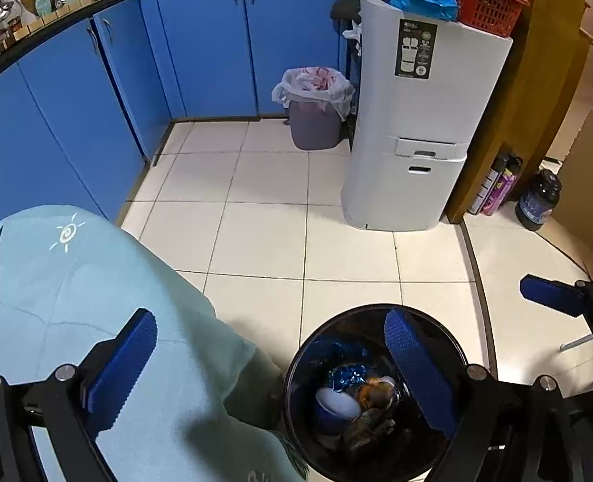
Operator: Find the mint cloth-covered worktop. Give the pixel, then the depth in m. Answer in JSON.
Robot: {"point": [80, 308], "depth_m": 0.184}
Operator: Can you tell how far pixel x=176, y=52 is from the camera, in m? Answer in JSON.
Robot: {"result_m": 1.042}
